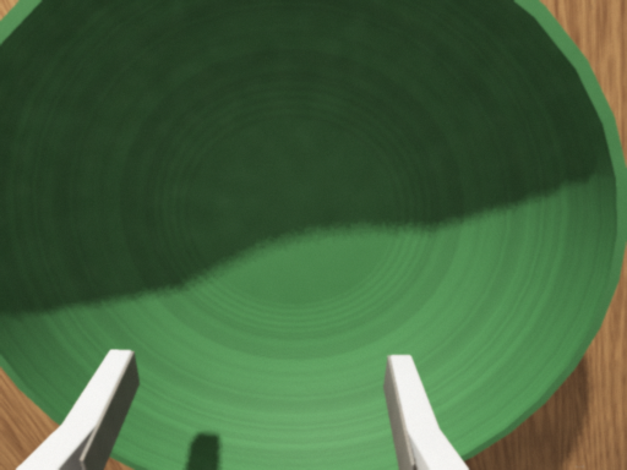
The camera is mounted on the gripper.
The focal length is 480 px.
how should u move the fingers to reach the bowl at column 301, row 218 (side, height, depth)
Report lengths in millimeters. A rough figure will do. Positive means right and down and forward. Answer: +11, -21, +57
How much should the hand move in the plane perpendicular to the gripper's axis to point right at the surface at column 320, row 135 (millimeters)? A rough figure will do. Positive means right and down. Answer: +18, -53
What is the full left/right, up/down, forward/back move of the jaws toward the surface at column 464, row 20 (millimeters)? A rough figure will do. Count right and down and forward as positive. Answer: +54, -91, +29
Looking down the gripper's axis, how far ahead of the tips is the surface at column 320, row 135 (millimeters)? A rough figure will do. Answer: 57
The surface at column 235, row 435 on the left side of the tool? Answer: Yes.
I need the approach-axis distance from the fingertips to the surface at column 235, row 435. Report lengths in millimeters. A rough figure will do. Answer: 29
